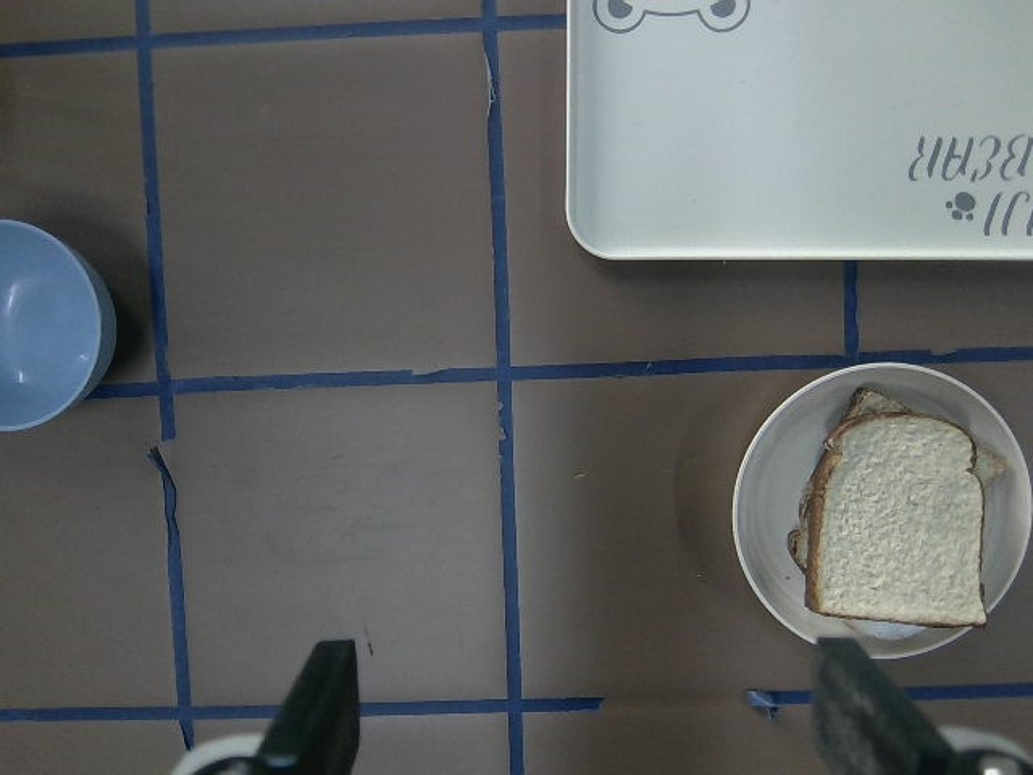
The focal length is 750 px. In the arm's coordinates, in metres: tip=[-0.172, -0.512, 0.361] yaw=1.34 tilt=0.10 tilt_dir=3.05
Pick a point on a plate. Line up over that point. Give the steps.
Plate: at (783, 452)
Where the gripper would land: (551, 465)
Gap right in the picture: about 0.159 m
Gap up in the picture: about 0.006 m
Picture right, in the arm's axes = (cos(yaw), sin(yaw)) = (cos(1.34), sin(1.34)) = (0.229, 0.973)
Picture up, in the arm's axes = (-sin(yaw), cos(yaw)) = (-0.973, 0.229)
Move = gap right * picture right + gap up * picture up = 0.159 * (0.229, 0.973) + 0.006 * (-0.973, 0.229) = (0.031, 0.156) m
New position = tip + move = (-0.172, -0.512) + (0.031, 0.156) = (-0.141, -0.356) m
Distance to move = sqrt(0.031^2 + 0.156^2) = 0.159 m
Lined up before moving (within 0.02 m)? 0.159 >= 0.02, so no
